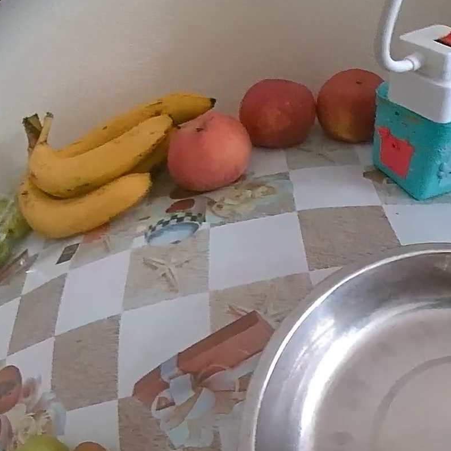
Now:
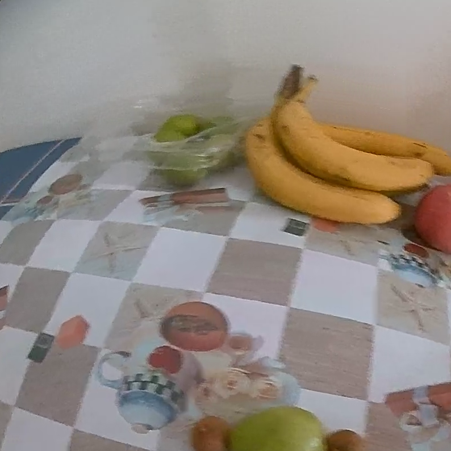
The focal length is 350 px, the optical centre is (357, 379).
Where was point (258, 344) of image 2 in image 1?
[38, 384]
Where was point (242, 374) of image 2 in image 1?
[31, 417]
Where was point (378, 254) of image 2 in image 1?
[135, 234]
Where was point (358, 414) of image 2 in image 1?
[112, 418]
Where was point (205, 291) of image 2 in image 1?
[7, 356]
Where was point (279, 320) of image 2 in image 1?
[49, 353]
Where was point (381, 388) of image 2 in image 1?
[130, 379]
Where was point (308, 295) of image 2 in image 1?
[68, 315]
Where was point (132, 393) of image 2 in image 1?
out of view
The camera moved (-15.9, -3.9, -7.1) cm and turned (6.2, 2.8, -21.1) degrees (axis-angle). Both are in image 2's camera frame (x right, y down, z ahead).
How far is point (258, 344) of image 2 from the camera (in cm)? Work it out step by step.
In image 1: (38, 384)
Lens distortion: too large to triangulate
Depth ≈ 23.7 cm
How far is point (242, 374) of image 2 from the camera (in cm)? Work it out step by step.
In image 1: (31, 417)
Lens distortion: too large to triangulate
Depth ≈ 22.6 cm
